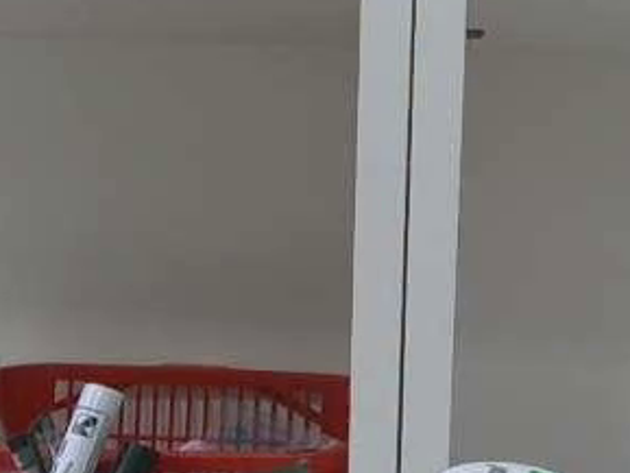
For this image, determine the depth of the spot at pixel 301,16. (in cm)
46
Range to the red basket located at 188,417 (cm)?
56
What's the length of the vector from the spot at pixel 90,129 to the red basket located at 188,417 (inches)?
8
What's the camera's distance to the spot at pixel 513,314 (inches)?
21
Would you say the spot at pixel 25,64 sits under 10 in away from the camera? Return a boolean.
False
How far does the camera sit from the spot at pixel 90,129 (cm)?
57
